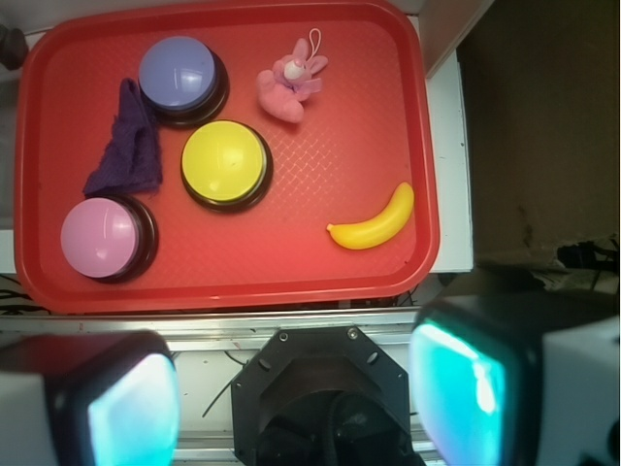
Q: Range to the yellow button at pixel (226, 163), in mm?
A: around 279 mm
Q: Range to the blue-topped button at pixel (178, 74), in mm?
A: around 286 mm
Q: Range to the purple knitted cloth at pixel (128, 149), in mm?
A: around 291 mm
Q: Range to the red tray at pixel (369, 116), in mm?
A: around 322 mm
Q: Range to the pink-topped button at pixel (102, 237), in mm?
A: around 276 mm
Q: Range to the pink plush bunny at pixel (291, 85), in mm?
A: around 293 mm
